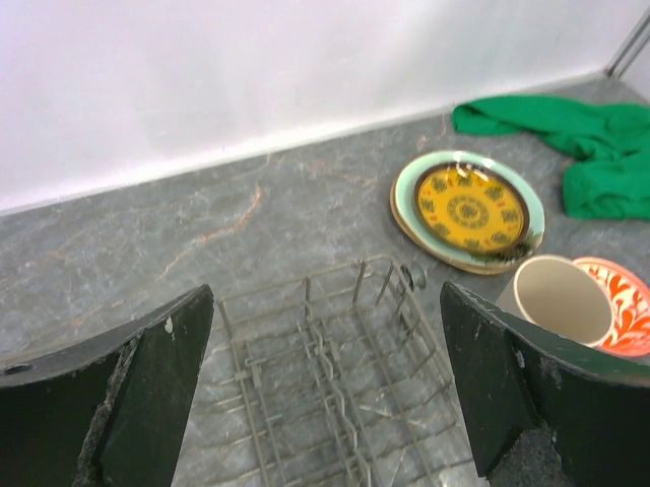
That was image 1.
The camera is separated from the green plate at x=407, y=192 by 20.4 in.
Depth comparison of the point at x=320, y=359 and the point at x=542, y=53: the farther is the point at x=542, y=53.
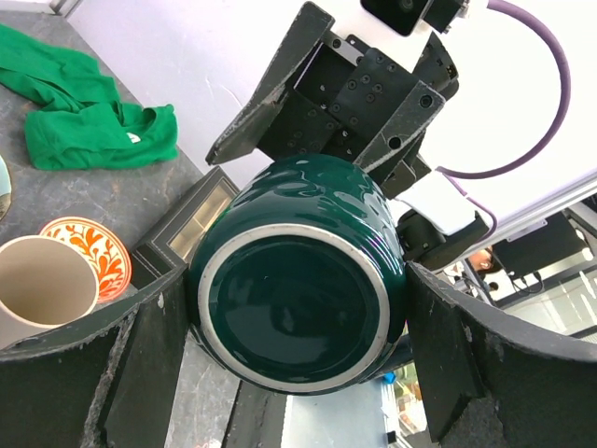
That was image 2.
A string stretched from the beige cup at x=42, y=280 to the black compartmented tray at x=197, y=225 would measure 11.1 in.
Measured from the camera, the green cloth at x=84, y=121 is 23.0 in away.
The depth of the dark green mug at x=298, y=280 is 4.7 in.
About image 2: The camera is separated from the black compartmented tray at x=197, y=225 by 24.6 in.
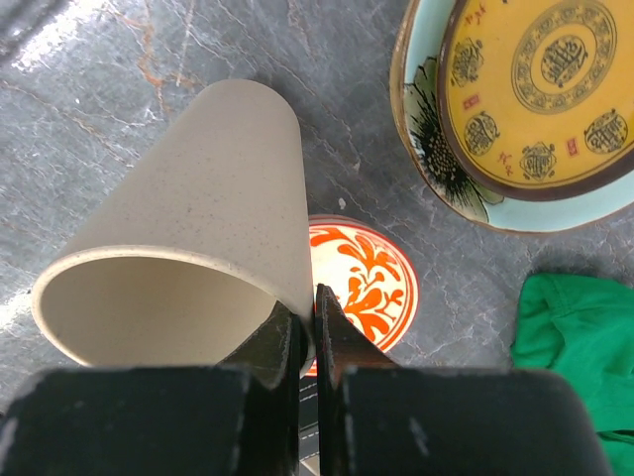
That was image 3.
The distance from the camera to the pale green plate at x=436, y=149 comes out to 8.6 in.
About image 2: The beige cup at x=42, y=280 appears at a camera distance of 14.1 in.
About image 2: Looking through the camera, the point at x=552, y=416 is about 2.4 in away.
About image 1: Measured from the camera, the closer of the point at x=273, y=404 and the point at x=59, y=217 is the point at x=273, y=404.
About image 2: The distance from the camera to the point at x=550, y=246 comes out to 40.5 in.
